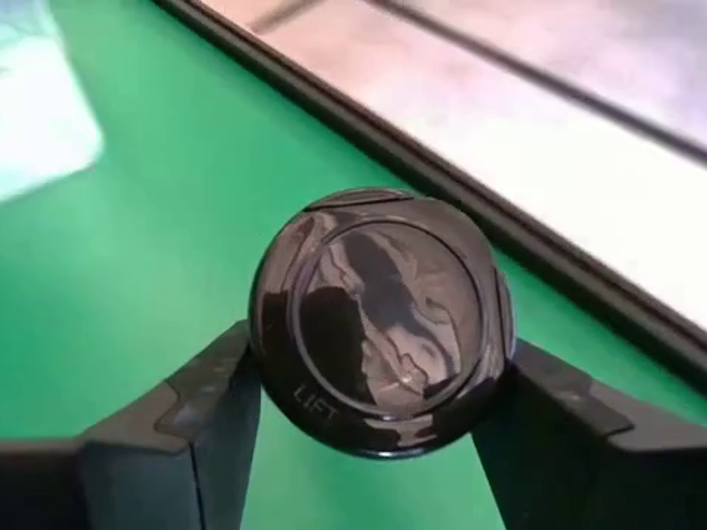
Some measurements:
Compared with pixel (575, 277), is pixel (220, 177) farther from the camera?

yes

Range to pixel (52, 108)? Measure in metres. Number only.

0.283

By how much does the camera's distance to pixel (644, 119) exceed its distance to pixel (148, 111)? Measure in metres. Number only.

1.147

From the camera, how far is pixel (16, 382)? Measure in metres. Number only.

0.245

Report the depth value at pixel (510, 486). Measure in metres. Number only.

0.083

